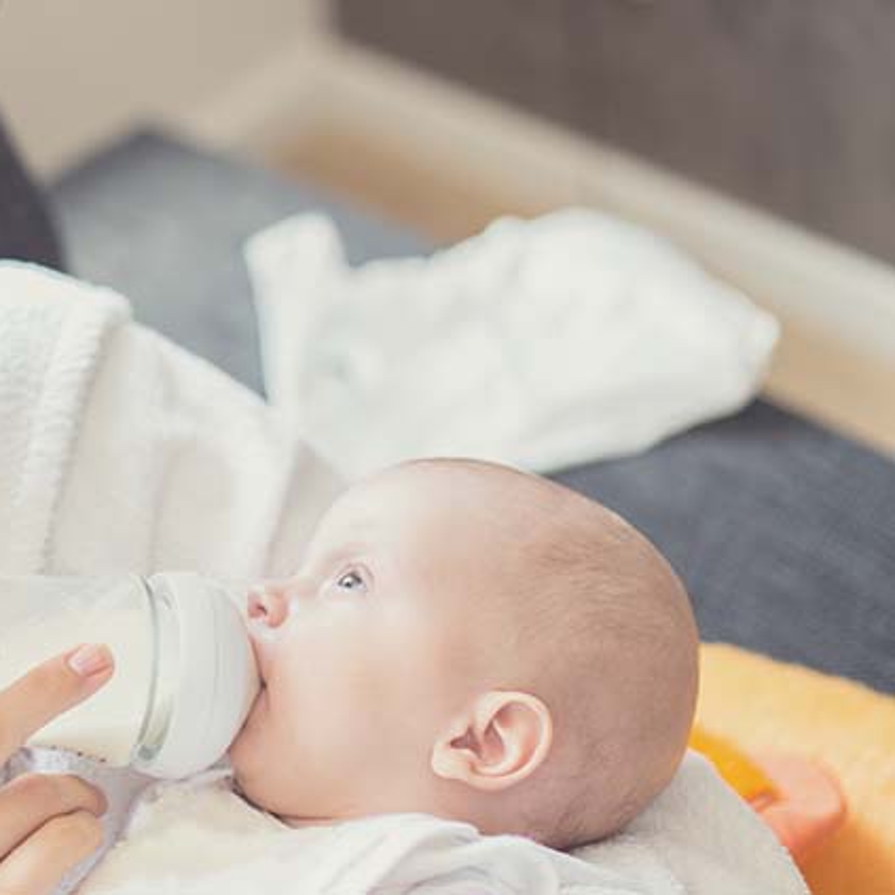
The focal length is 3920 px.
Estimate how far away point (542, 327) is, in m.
1.546
